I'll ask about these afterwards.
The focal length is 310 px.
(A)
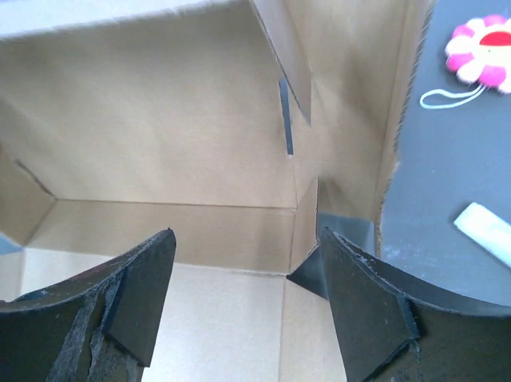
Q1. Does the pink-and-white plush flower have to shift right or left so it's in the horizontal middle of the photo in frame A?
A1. Left

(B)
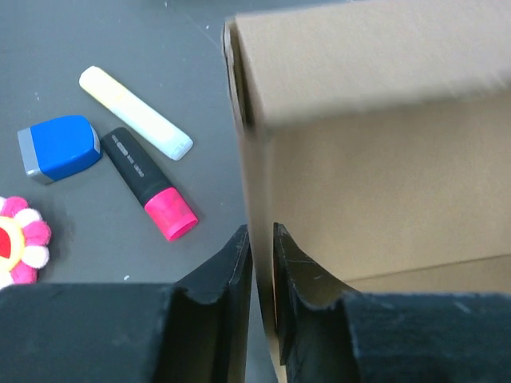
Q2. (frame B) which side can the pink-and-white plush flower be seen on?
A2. Left

